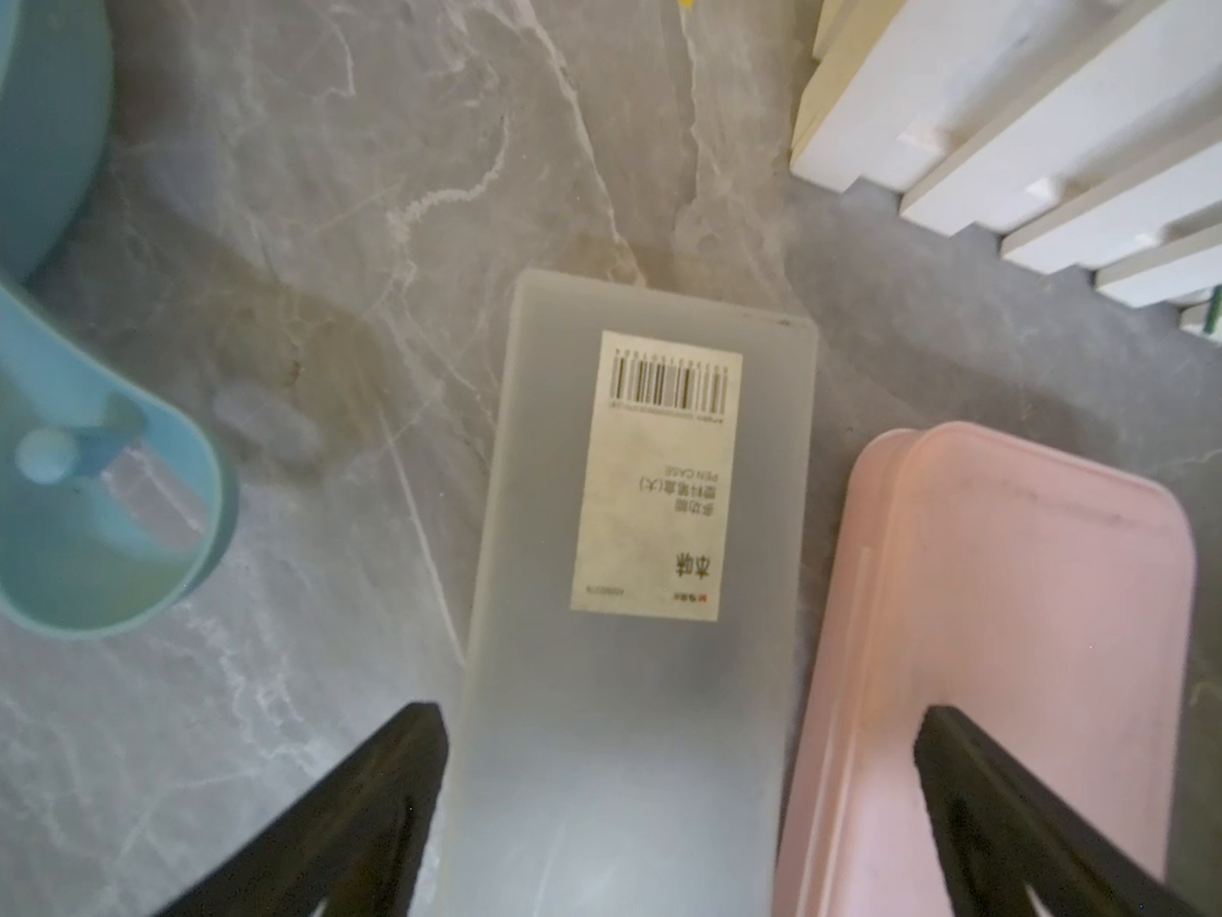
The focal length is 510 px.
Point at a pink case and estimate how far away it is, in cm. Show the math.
Pixel: (1006, 636)
Edges: (815, 663), (1181, 703)
Apparent size = √((1181 − 815)² + (703 − 663)²) = 368 px
True size ≈ 9.1 cm
Distance from the camera = focal length × true size ÷ apparent size = 510 × 9.1 ÷ 368 = 12.6 cm
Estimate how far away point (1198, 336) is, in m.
0.17
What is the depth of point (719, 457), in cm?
11.4
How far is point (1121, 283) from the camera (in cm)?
15.8
